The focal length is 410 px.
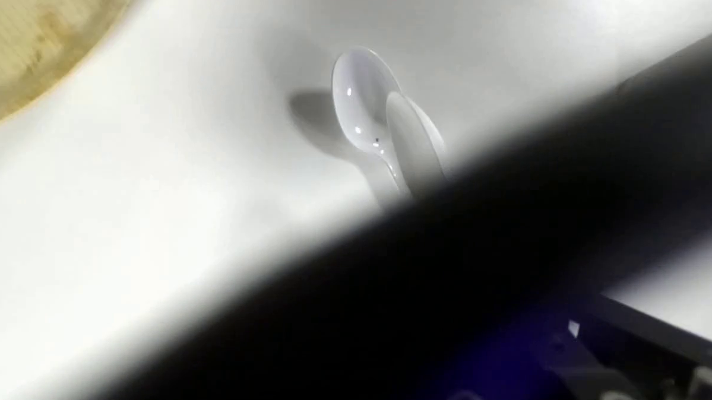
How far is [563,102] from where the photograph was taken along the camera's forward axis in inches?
9.56

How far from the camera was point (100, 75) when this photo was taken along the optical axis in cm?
20.2

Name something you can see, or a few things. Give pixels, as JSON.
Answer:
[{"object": "held spoon", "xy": [415, 145]}]

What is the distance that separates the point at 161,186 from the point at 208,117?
4.2cm

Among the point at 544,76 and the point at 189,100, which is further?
the point at 544,76

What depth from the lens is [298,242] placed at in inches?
8.49

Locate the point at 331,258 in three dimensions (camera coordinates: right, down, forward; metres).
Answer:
(-0.013, 0.032, 0.219)

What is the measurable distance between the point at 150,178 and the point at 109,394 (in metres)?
0.109

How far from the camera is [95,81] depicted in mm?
202

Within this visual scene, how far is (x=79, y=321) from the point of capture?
0.197m

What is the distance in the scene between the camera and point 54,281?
0.196m

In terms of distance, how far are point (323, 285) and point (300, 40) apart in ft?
0.434

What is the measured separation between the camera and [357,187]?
0.727ft

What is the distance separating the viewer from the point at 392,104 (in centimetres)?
22.2

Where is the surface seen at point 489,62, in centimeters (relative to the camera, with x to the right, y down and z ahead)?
(7.7, -8.0, 23.6)

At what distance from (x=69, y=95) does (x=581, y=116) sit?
0.279 metres

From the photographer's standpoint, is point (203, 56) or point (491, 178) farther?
point (491, 178)
